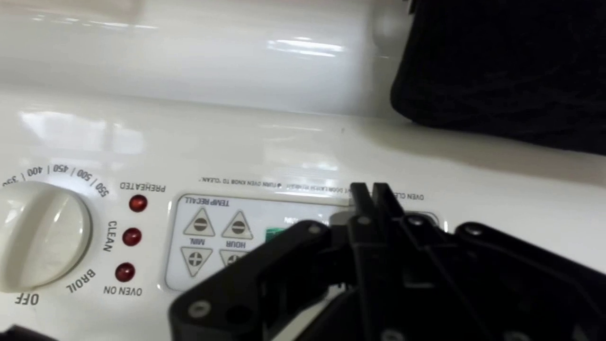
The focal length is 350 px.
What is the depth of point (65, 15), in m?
0.29
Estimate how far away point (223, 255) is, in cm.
18.3
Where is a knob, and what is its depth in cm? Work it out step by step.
Position in the image: (45, 216)
Opposite edges: (45, 183), (45, 283)
Size in the image = 283 − 183 = 100 px
Physical size ≈ 4.8 cm
Depth = focal length × physical size ÷ size in the image = 350 × 4.8 ÷ 100 = 16.8 cm
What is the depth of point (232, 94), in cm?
29.0
